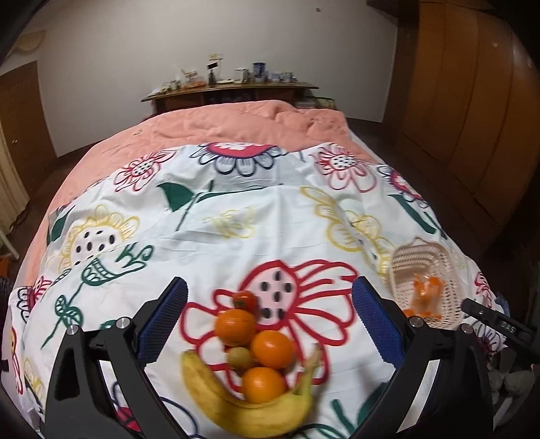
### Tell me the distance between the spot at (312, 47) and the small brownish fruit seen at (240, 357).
306.4 centimetres

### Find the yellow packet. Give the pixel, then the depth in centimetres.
I'd need a view that shows the yellow packet, and this one doesn't.

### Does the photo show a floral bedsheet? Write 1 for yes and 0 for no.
1

